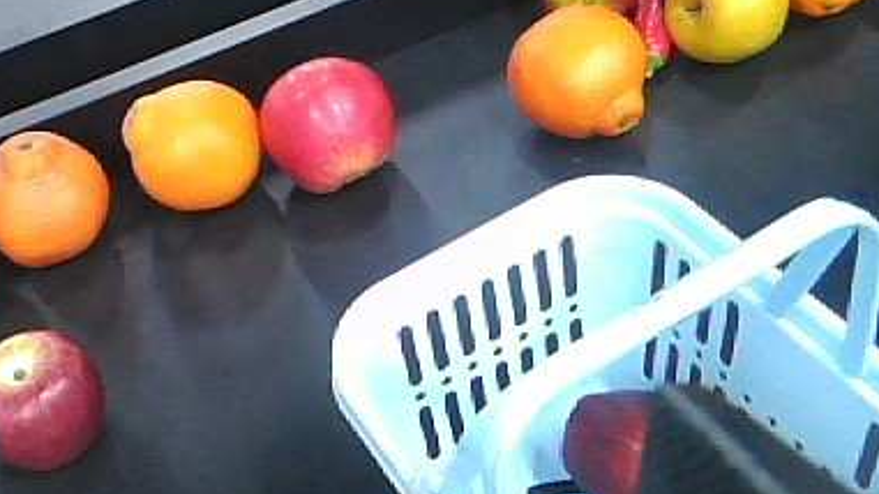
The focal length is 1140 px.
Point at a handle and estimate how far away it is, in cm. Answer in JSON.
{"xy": [804, 238], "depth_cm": 40.1}
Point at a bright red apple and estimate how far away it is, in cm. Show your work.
Pixel: (328, 114)
Endpoints: (267, 153), (388, 89)
Apparent size = √((388 − 267)² + (153 − 89)²) = 137 px
Actual size ≈ 9.3 cm
Distance = focal length × actual size ÷ apparent size = 1140 × 9.3 ÷ 137 = 77.4 cm
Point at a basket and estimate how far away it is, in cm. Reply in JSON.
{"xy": [605, 285], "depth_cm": 60.2}
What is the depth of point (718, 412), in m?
0.108
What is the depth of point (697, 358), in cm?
57.4
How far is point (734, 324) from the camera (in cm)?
54.2
